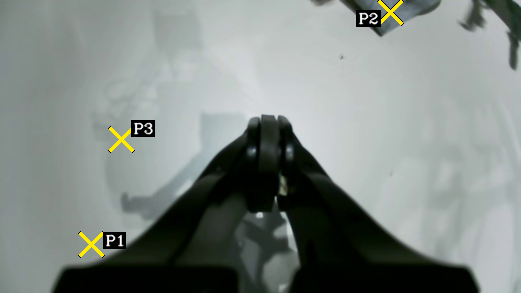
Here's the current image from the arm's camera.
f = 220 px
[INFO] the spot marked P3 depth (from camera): 19.1 cm
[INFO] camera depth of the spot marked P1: 17.5 cm
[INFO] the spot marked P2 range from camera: 21.6 cm
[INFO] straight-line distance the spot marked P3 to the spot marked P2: 28.0 cm
